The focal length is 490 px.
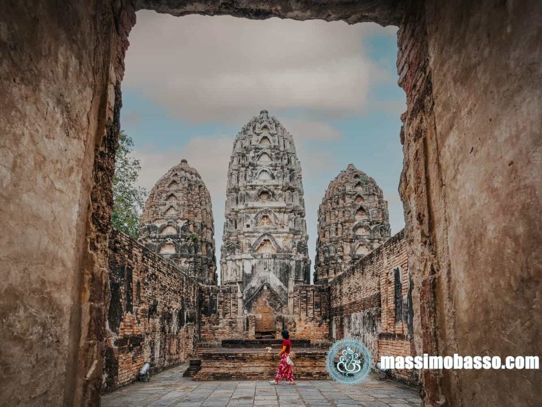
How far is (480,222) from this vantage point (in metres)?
3.07

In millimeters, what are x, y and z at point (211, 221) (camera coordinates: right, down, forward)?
(-4232, 1284, 34938)

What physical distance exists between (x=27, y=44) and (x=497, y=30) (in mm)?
2660

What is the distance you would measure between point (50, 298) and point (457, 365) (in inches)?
109

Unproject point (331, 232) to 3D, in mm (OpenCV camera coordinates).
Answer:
(4039, 1942, 32827)

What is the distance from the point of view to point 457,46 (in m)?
3.39

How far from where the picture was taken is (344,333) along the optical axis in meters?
16.4

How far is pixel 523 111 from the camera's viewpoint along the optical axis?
255cm

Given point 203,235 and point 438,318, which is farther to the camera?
point 203,235

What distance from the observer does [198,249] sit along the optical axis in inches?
1247

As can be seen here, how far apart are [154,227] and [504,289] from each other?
30085 mm

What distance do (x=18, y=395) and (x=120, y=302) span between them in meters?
6.72

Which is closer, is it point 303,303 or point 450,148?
point 450,148

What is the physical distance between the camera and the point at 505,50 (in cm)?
272

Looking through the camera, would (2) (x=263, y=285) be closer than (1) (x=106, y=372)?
No

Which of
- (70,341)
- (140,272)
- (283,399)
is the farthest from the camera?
(140,272)

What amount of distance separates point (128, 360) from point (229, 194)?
83.6 feet

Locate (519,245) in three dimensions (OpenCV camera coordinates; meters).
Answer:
(1.30, 0.22, 2.61)

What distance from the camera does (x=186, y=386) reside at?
9.74 meters

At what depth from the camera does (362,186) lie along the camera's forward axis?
32.9 meters

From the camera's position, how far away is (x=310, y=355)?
1107cm

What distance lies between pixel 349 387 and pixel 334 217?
2409 cm

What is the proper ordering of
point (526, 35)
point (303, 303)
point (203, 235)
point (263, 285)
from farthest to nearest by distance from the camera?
point (203, 235) → point (263, 285) → point (303, 303) → point (526, 35)
